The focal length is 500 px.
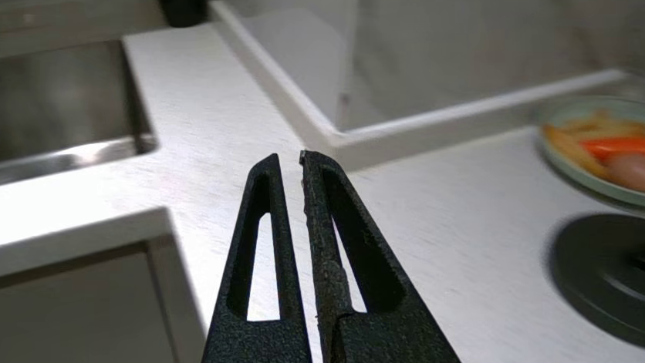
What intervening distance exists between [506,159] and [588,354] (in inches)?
9.66

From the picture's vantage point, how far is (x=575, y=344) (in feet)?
1.309

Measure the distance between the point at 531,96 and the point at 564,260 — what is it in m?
0.240

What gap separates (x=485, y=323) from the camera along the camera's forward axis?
41.0 centimetres

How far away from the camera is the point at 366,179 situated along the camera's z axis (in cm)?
54.6

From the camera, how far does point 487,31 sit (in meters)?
0.545

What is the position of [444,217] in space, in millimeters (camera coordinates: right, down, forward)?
(117, 36, 505)

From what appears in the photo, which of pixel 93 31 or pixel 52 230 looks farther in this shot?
pixel 93 31

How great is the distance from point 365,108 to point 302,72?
0.103 metres

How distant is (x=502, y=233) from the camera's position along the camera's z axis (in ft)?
1.607

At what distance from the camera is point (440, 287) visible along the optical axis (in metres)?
0.436

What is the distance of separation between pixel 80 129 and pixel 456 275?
0.762 metres

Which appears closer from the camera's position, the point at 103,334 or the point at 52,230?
the point at 52,230

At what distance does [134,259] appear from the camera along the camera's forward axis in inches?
21.44

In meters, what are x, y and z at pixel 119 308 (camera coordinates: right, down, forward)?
(-0.248, 0.156, 0.580)

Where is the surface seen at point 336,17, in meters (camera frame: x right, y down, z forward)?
(0.012, -0.158, 0.483)

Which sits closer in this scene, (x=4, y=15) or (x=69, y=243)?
(x=69, y=243)

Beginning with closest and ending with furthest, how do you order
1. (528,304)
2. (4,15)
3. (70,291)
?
(528,304) < (70,291) < (4,15)

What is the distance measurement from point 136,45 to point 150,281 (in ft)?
1.408

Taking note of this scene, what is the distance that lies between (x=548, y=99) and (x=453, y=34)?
0.580ft

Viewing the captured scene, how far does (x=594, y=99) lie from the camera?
2.125ft

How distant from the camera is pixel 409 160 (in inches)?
22.73

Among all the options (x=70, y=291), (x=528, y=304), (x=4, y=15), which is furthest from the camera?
(x=4, y=15)
